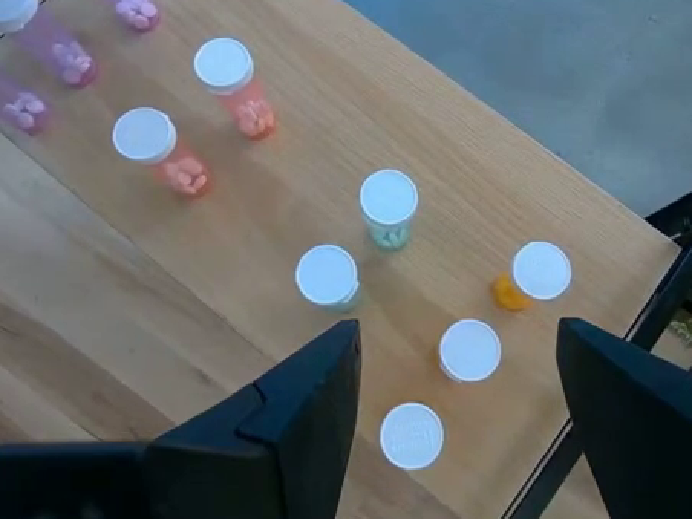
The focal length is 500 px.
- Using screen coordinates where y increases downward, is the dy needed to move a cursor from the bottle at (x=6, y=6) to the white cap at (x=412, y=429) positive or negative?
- positive
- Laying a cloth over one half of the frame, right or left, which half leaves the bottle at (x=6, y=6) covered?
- left
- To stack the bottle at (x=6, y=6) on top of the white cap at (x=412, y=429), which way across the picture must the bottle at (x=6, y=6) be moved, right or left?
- right
